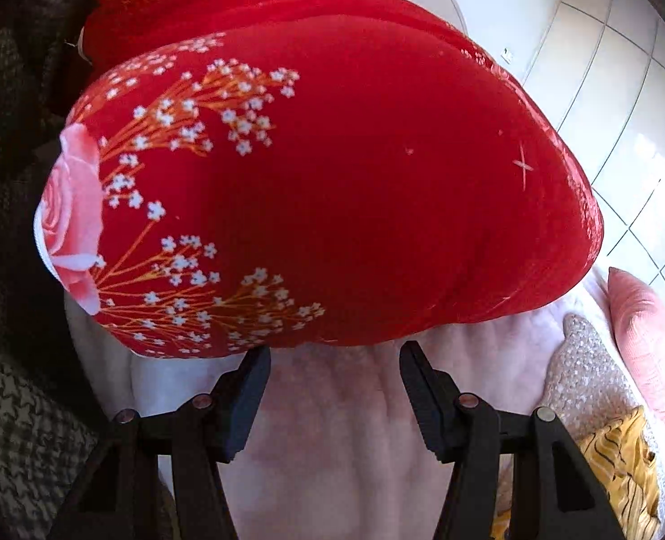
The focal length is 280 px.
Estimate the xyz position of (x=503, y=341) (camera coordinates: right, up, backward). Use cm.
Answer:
(18.0, -7.5, -24.6)

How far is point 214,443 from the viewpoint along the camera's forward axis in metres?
0.060

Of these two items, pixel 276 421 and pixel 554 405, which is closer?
pixel 276 421

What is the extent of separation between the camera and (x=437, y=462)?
14.8cm

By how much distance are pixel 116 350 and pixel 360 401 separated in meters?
0.171

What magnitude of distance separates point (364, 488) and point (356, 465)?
0.016 m

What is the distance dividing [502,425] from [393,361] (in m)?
0.133

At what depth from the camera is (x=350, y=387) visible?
17.6cm

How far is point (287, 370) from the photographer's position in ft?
0.574

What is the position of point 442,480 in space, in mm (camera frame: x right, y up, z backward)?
(75, -143, -138)

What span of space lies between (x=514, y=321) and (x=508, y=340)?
4.0cm

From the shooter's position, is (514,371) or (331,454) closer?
(331,454)

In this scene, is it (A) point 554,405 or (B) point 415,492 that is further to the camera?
(A) point 554,405

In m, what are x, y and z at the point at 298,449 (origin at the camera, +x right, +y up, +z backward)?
(-0.021, -0.107, -0.140)

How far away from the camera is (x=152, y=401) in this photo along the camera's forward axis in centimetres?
13.1

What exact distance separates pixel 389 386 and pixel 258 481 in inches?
4.33

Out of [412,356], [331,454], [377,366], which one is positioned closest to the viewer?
[412,356]

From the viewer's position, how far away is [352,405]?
16.7cm

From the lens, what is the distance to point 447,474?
0.141 m

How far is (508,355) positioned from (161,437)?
29.3 centimetres

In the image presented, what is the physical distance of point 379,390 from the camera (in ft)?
0.587

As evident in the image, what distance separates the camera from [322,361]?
0.606ft

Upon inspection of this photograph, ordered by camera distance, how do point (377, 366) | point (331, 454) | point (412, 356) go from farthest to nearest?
point (377, 366) → point (331, 454) → point (412, 356)
